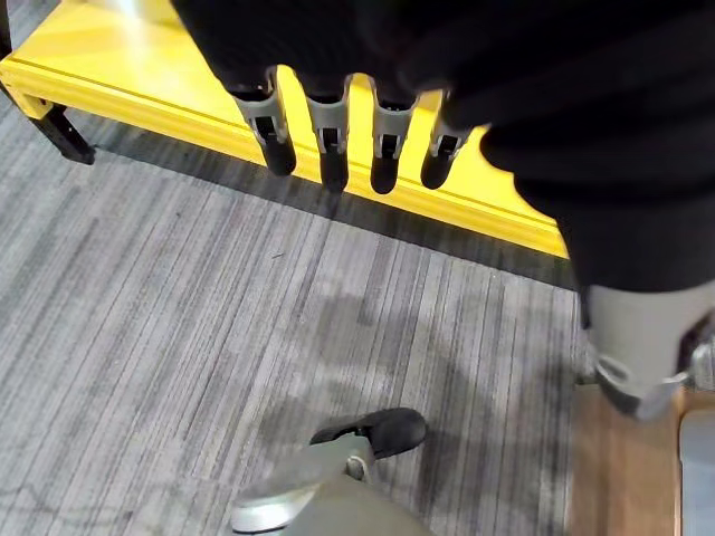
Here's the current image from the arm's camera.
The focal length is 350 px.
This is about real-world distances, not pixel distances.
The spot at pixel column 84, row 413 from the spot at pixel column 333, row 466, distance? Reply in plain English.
As the crow flies, the spot at pixel column 84, row 413 to the spot at pixel column 333, row 466 is 42.9 cm.
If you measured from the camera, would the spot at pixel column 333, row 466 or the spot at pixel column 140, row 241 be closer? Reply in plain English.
Of the spot at pixel column 333, row 466 and the spot at pixel column 140, row 241, nearest the camera position is the spot at pixel column 333, row 466.
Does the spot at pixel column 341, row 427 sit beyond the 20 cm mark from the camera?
Yes.
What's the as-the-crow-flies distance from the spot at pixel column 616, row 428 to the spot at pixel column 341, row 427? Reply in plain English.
Taking depth into account, the spot at pixel column 616, row 428 and the spot at pixel column 341, row 427 are 40.4 cm apart.
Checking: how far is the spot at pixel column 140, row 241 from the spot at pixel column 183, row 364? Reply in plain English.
The vector from the spot at pixel column 140, row 241 to the spot at pixel column 183, row 364 has a length of 22.2 cm.
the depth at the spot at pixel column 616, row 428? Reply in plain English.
Looking through the camera, the spot at pixel column 616, row 428 is about 50.8 cm away.
